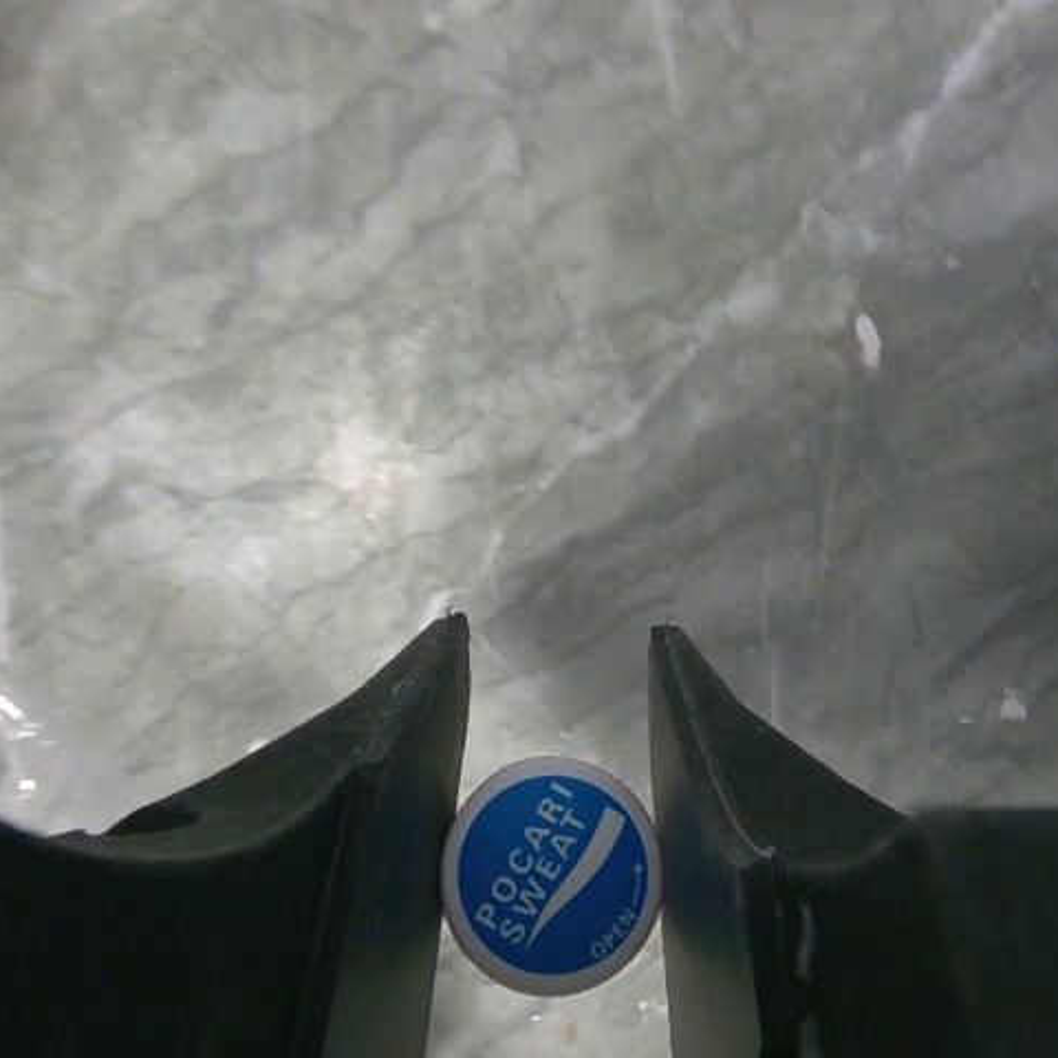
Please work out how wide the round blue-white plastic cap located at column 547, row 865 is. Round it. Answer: 3cm
